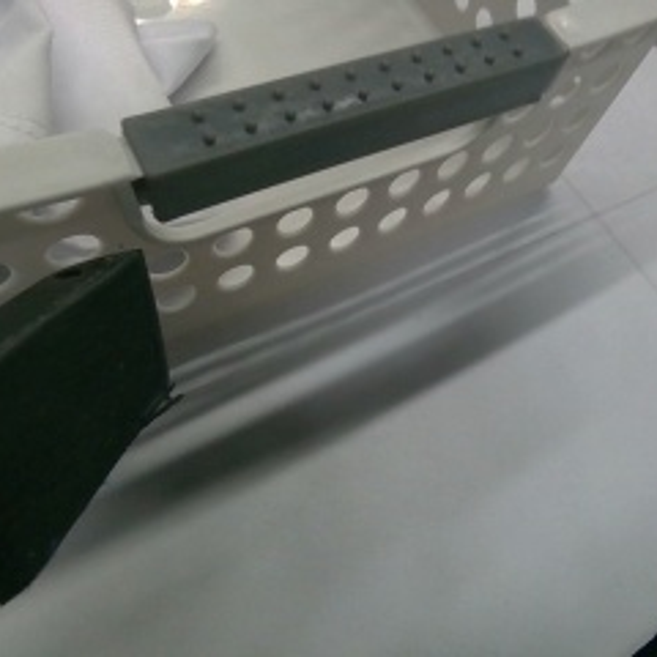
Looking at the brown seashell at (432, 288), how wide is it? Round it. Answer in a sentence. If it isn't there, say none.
none
Point to a grey handle bar. If it isn't there, say none.
(346, 113)
